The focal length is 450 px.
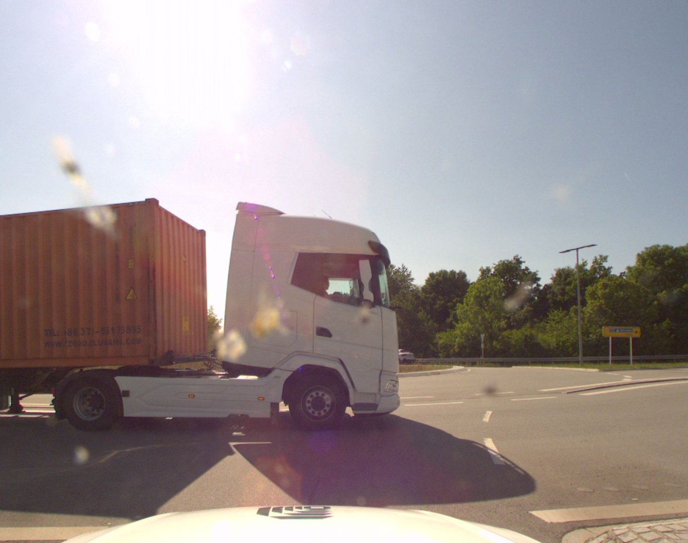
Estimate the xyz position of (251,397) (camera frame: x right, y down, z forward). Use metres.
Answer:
(-1.59, 2.13, 7.38)

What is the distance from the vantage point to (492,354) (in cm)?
4685

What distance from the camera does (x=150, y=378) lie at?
737 cm

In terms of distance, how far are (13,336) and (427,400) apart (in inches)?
362

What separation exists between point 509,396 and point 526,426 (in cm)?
471

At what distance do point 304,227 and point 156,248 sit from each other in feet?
9.65

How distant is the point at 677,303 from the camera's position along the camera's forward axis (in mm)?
54993

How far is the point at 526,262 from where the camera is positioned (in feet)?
226

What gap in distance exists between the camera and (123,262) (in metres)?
7.67

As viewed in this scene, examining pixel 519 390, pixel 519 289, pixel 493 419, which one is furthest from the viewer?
pixel 519 289

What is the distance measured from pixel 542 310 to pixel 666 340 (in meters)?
17.2

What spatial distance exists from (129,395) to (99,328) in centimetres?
133

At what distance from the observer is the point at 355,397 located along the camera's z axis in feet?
25.1

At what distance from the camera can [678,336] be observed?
2019 inches

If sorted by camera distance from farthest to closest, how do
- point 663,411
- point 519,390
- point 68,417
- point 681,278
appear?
1. point 681,278
2. point 519,390
3. point 663,411
4. point 68,417

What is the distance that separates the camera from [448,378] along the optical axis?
18353 millimetres

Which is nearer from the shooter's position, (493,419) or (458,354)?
(493,419)

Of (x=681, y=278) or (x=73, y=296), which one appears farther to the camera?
(x=681, y=278)

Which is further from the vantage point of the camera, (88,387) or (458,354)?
(458,354)

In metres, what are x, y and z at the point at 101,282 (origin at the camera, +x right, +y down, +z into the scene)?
(-4.32, 0.18, 7.60)

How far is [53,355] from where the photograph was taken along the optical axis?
7.51 metres

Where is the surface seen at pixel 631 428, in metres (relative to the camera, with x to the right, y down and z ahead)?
(4.66, 2.58, 7.78)

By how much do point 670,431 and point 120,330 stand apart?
916cm
